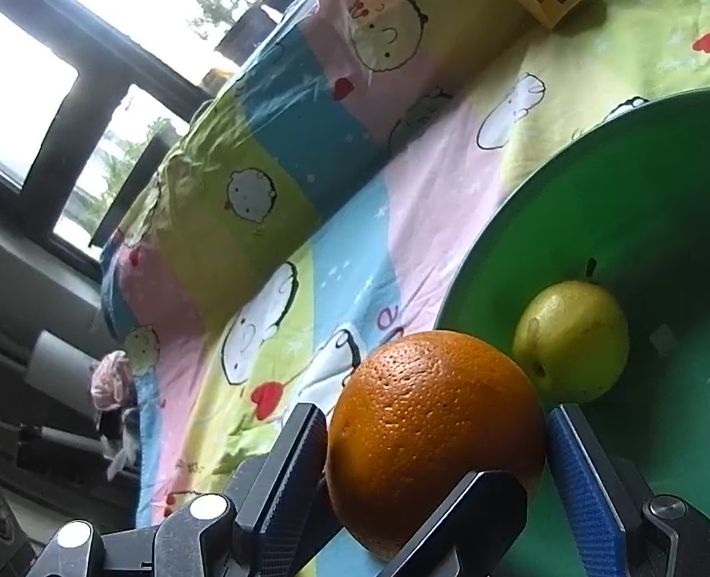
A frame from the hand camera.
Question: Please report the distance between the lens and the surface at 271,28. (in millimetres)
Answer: 1174

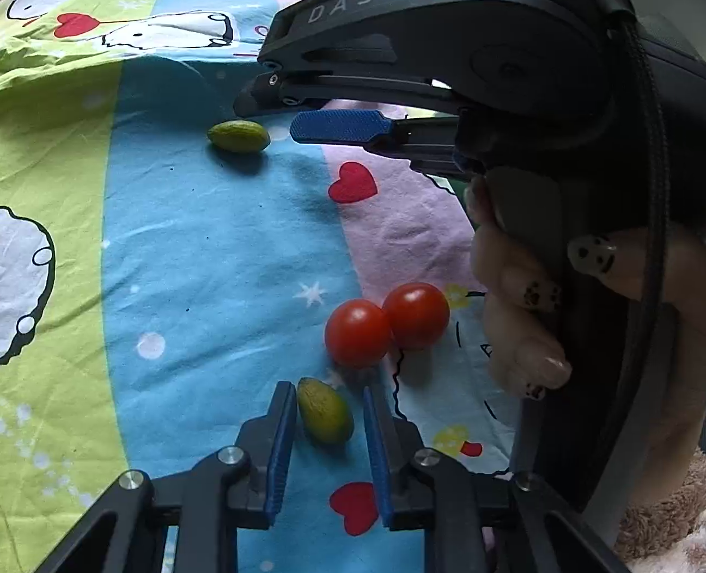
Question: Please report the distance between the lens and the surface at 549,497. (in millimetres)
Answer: 60

